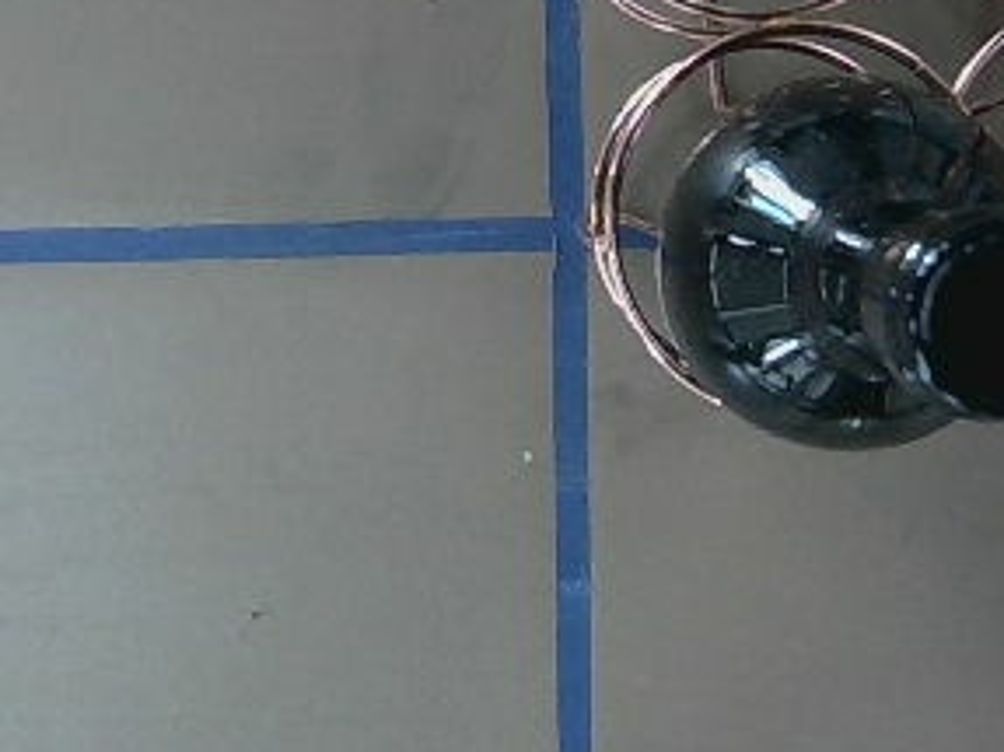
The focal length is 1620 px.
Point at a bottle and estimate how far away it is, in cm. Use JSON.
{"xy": [865, 281], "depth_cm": 24.0}
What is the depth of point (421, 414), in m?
0.468
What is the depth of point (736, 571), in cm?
47.0
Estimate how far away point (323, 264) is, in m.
0.465
